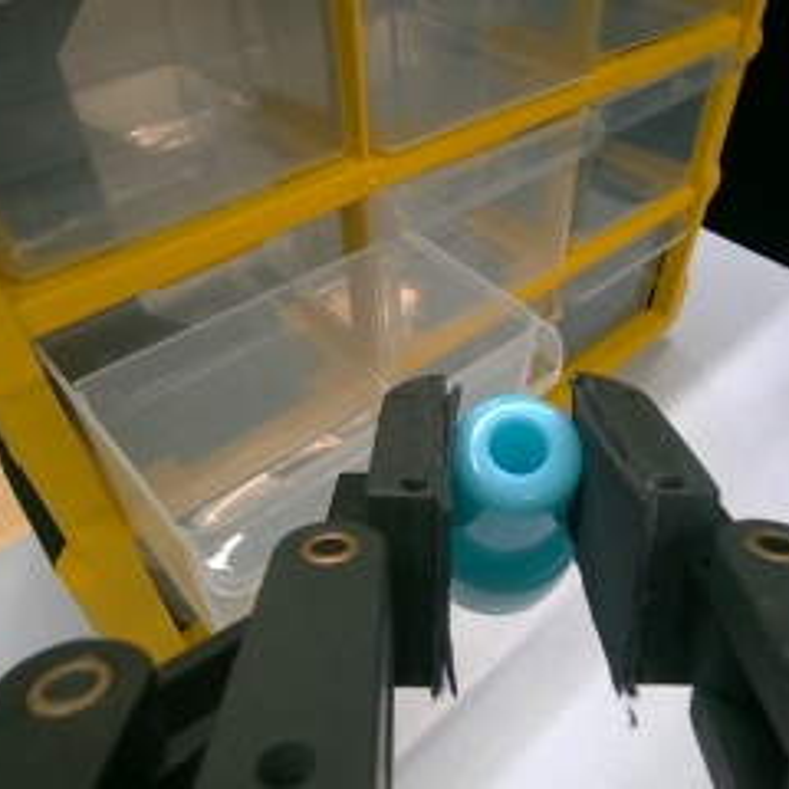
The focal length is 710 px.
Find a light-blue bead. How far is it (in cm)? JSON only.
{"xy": [517, 452], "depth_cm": 9.7}
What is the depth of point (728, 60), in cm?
35.9
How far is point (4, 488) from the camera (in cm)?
42.8
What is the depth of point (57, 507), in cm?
22.2
